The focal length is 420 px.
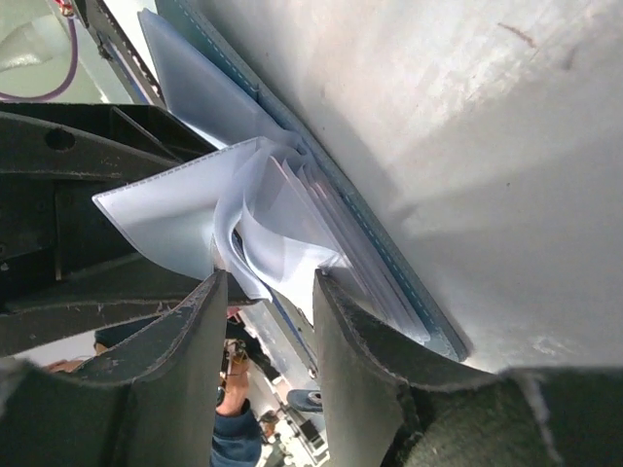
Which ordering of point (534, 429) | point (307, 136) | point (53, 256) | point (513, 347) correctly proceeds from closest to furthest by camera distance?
point (534, 429) < point (513, 347) < point (307, 136) < point (53, 256)

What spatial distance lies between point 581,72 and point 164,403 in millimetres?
72

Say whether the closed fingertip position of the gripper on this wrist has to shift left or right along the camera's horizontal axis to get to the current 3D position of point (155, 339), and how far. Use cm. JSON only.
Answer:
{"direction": "left", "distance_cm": 1.7}

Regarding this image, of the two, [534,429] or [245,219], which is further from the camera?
[245,219]

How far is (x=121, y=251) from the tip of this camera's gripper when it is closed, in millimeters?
79

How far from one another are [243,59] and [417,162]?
77 mm

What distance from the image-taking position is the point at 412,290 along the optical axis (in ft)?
0.397

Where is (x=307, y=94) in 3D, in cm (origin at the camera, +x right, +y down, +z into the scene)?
(-0.1, -3.8, 11.6)

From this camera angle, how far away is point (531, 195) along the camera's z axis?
72 mm

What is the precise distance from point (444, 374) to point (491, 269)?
0.104 feet

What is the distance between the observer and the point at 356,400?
78 mm

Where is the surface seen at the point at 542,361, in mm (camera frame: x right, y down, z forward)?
(49, 28, 94)

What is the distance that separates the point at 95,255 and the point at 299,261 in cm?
10.0

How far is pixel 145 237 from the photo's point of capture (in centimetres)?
15.4

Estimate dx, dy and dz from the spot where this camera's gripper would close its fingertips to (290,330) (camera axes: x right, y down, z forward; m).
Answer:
(-0.004, 0.069, 0.224)

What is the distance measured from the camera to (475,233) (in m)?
0.089

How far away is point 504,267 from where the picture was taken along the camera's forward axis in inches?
3.44

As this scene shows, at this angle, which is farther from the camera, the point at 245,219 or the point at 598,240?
the point at 245,219

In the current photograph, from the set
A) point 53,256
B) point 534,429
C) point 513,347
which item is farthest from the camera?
point 53,256

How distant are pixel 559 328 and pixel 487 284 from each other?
0.053 ft

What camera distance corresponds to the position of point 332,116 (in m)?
0.111

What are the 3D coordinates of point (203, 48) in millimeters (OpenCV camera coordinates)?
(-36, -62, 137)

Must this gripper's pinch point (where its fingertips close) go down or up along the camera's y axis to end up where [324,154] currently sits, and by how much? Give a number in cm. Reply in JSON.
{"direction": "up", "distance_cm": 4.0}

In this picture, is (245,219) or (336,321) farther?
(245,219)

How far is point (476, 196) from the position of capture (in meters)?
0.083

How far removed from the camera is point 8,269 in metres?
0.165

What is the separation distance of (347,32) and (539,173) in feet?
0.154
